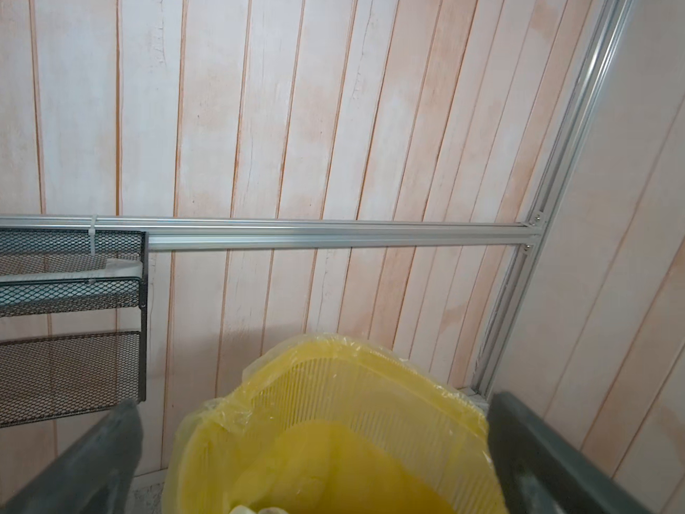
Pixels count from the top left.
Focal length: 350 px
- lateral/vertical alignment correction for the yellow lattice bin @ <337, 432>
Spell it out.
- Twenty-four millimetres right, three hundred sixteen millimetres down.
- how far is the yellow lattice bin @ <337, 432> in front of gripper along the direction its pointing
Spell it out.
- One hundred ninety-five millimetres.
